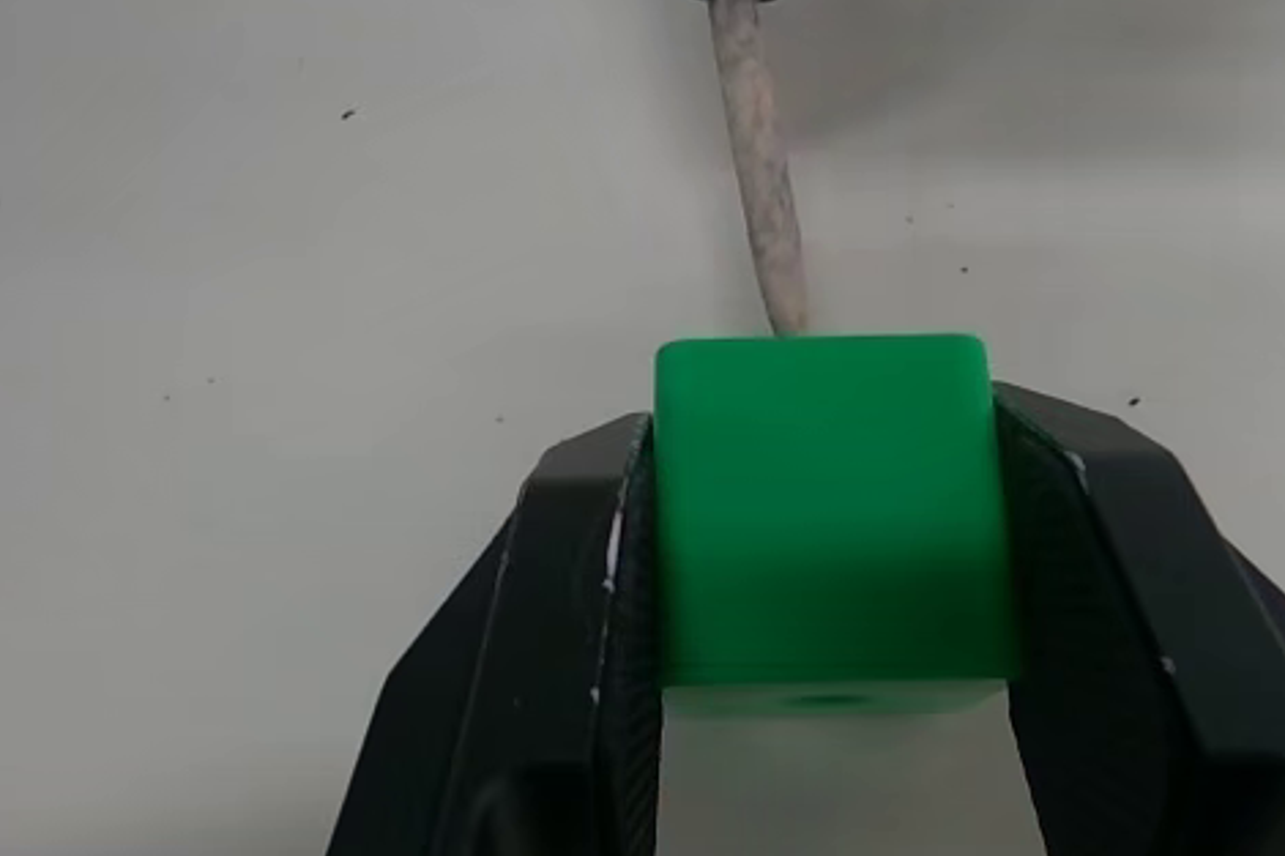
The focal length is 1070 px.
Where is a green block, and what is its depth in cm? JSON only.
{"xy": [824, 501], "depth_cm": 8.2}
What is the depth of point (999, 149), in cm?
12.6
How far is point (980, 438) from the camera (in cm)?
8.4
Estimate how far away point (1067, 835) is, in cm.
7.3
